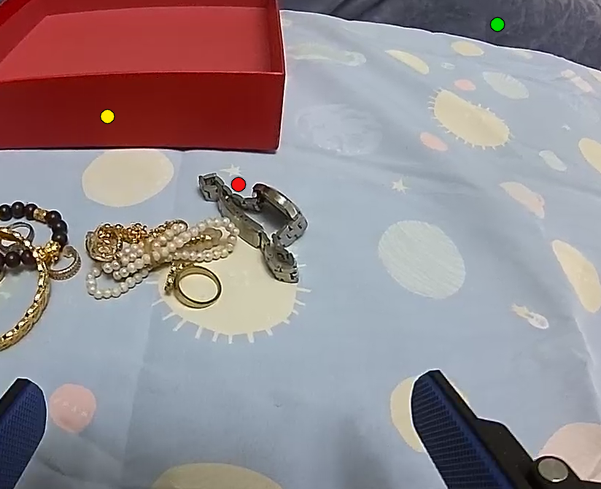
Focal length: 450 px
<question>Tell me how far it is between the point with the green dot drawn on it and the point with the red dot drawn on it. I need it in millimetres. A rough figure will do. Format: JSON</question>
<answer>{"answer_mm": 880}</answer>
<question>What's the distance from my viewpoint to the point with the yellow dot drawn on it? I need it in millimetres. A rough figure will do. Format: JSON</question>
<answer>{"answer_mm": 223}</answer>
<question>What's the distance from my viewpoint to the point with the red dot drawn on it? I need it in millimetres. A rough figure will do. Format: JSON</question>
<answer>{"answer_mm": 234}</answer>
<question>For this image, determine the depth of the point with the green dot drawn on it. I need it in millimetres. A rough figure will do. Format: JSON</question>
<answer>{"answer_mm": 829}</answer>
